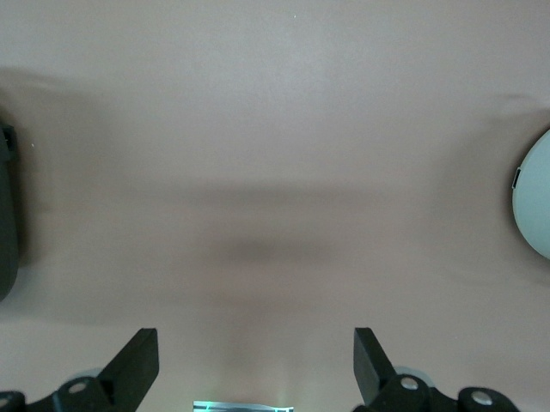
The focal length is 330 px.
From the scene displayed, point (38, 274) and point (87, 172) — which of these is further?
point (38, 274)

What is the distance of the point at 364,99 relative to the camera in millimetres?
488

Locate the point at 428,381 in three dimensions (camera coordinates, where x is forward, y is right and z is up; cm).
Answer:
(63.7, 29.1, -33.2)

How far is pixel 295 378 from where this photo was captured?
0.641 meters

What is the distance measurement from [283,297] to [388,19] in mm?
461

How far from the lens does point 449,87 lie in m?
0.482

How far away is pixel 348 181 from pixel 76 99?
1.408 feet

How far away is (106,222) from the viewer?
0.550 metres

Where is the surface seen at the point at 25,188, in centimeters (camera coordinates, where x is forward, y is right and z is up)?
(53.4, -40.8, 3.5)

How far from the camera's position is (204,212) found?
0.542m

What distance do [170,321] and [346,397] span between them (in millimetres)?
376

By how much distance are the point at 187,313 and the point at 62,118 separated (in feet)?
1.244

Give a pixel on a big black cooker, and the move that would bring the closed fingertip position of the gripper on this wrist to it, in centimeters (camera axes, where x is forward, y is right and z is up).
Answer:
[3,233], offset (32.8, -39.8, 2.7)

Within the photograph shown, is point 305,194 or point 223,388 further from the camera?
point 223,388

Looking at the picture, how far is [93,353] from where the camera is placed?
0.628m

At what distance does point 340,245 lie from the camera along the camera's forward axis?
55.7cm

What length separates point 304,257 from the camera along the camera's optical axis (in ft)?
1.851

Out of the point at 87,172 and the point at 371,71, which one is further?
the point at 87,172
